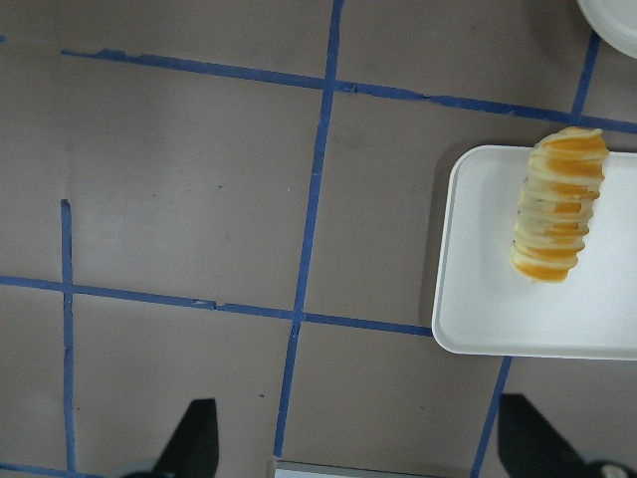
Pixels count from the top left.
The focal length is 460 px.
Prompt: Say the move that gets the fingers lined up with the bread near [560, 189].
Response: right by 20.2 cm, up by 7.3 cm

Prompt: Would the gripper still be short of the bread near [560, 189] after advancing 50 cm in the direction it points? True or false?
Response: false

Prompt: Sideways adjustment for the plate near [492, 311]?
Response: right by 17.1 cm

Prompt: how far do I still have to push forward to be even with the plate near [492, 311]
Response: 33.4 cm

